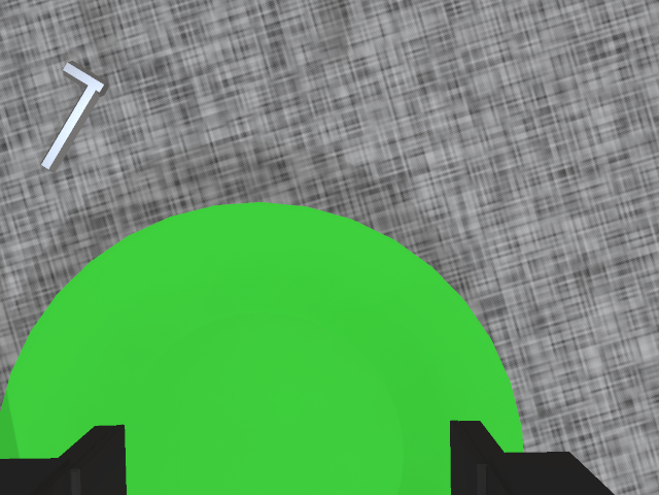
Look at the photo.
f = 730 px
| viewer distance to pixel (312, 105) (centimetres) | 27.6 |
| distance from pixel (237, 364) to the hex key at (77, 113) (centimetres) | 11.1 |
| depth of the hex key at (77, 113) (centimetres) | 27.1 |
